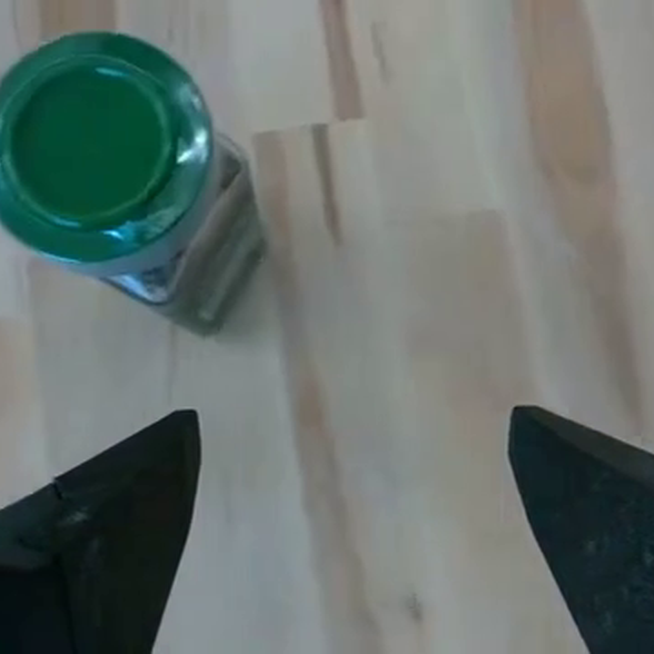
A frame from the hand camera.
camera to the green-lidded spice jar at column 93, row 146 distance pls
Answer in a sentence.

It's roughly 10.4 cm from the lens.

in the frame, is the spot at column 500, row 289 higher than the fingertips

Yes.

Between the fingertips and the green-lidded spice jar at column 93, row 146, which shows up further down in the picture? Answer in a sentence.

In the picture, the fingertips appear further down.

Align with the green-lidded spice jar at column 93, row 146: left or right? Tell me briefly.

Looks like left.

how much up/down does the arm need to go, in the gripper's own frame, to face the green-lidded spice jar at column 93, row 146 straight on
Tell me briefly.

Looks like 5.1 cm up.

